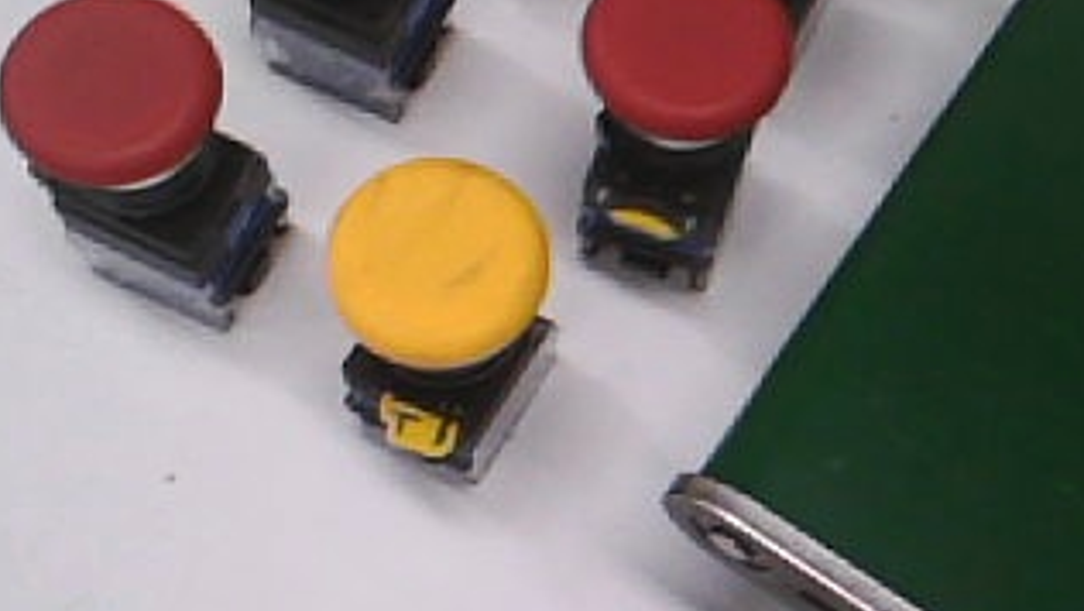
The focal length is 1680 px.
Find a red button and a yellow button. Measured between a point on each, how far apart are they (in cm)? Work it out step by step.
Red button: pixel (108, 84), depth ≈ 29.2 cm
Yellow button: pixel (444, 255), depth ≈ 28.2 cm
Difference in the image plane ≈ 6.6 cm
Depth difference = 29.2 - 28.2 = 1.0 cm
Distance = √(difference in the image plane² + depth difference²) = √(6.6² + 1.0²) = 6.7 cm
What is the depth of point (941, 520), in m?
0.28
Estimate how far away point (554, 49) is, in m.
0.38
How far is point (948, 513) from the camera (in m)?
0.28
